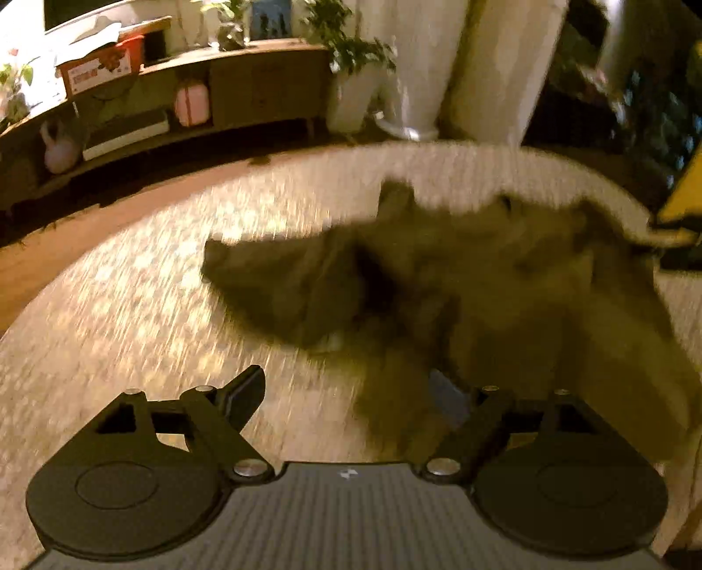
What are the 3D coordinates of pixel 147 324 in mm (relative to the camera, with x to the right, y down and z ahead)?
(-174, 26, 250)

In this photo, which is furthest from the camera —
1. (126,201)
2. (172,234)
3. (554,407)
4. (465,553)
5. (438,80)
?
(438,80)

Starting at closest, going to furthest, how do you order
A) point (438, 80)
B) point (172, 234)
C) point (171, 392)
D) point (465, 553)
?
point (465, 553) < point (171, 392) < point (172, 234) < point (438, 80)

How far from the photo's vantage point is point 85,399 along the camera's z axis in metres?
0.200

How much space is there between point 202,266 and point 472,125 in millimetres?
1870

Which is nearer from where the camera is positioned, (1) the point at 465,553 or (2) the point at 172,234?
(1) the point at 465,553

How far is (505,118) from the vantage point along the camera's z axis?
4.824ft

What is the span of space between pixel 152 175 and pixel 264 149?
0.514m

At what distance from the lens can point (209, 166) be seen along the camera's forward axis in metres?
1.225

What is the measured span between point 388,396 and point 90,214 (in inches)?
53.94

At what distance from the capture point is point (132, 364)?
227mm

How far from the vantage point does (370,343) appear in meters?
0.262

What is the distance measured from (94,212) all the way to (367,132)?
131.8cm

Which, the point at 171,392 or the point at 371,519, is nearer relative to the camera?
the point at 371,519

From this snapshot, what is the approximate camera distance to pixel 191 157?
1255 mm

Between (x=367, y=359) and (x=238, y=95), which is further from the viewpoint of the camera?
(x=238, y=95)

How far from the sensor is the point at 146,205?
41.47 inches

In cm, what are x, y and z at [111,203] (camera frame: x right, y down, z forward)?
(-95.3, -36.9, 104.8)

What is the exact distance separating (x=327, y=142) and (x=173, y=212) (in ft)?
4.073

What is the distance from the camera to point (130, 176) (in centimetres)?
115.6

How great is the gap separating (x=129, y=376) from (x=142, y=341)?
1.32 inches

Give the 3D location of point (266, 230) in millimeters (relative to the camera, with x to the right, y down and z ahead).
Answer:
(-84, -66, 331)

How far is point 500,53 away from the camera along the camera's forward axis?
4.144ft
